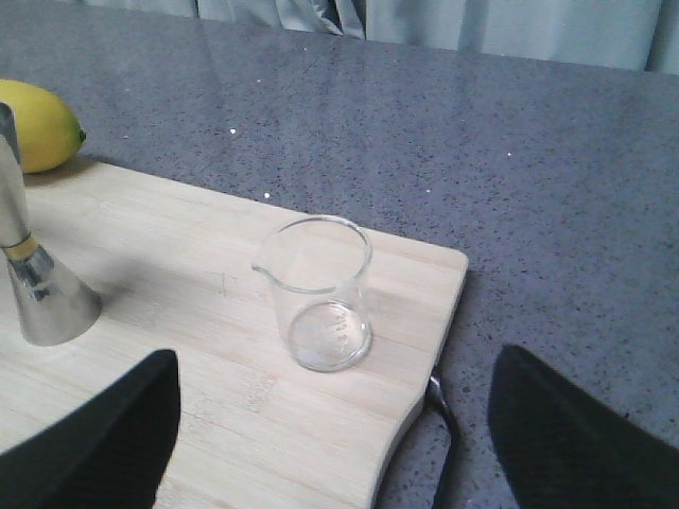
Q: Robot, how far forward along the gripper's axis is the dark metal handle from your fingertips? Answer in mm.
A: 92
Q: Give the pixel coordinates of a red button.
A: Red button not found.
